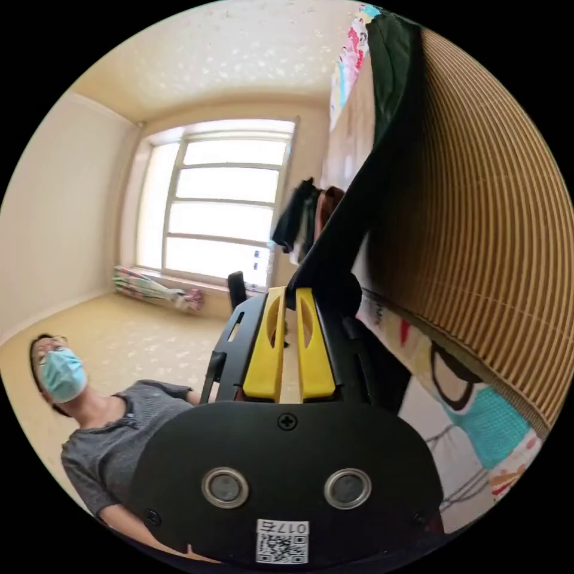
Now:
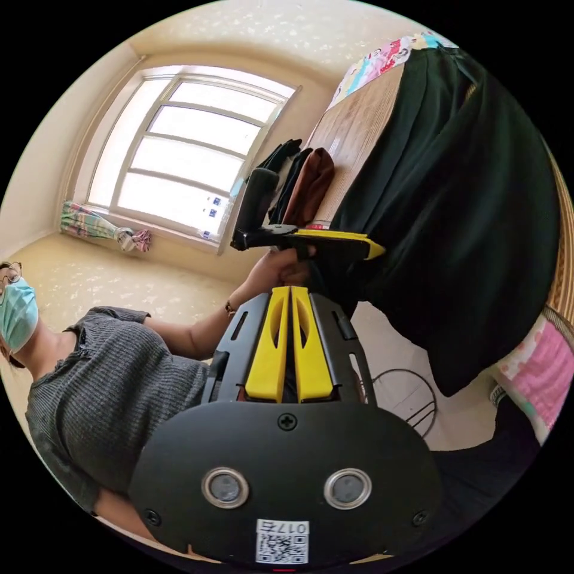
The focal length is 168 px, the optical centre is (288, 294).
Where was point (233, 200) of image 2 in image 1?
[272, 249]
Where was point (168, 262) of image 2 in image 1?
[222, 316]
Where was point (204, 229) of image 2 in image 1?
[251, 282]
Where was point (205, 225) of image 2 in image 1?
[252, 278]
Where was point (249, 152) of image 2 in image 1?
[275, 199]
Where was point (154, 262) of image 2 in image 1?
[209, 317]
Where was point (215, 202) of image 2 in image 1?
[256, 255]
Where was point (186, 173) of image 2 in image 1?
[223, 232]
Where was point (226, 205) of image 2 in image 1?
[268, 256]
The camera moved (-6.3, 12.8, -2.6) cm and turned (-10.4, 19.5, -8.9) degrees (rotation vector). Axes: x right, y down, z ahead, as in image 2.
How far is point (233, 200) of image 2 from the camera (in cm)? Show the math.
In image 1: (272, 249)
Lens distortion: too large to triangulate
Estimated depth ~ 151.2 cm
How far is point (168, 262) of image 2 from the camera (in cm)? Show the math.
In image 1: (222, 316)
Lens distortion: too large to triangulate
Estimated depth ~ 158.6 cm
